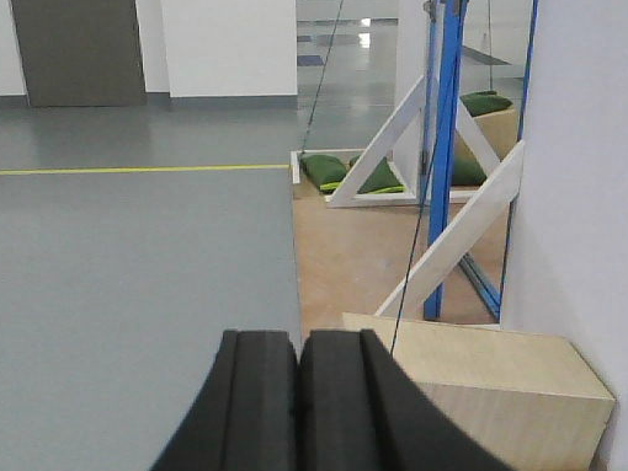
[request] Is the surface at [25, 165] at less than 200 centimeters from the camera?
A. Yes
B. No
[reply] B. No
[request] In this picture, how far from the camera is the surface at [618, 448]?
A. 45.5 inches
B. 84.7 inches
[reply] A. 45.5 inches
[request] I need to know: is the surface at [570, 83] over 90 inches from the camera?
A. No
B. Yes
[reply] A. No
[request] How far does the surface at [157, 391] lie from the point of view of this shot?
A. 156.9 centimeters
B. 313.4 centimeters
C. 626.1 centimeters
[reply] A. 156.9 centimeters
